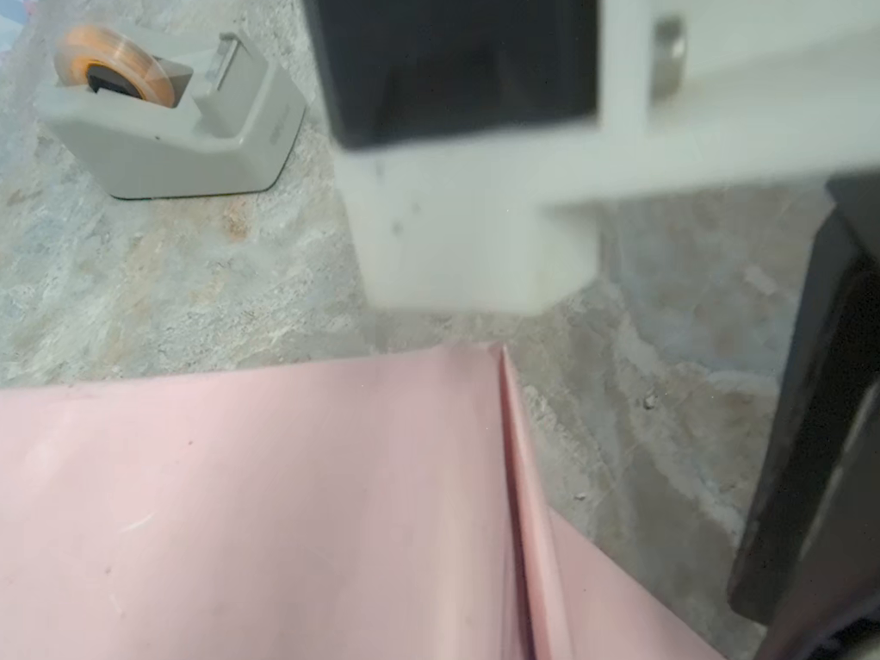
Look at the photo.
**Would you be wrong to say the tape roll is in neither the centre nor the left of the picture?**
yes

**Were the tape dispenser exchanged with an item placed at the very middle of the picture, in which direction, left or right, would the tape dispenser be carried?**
right

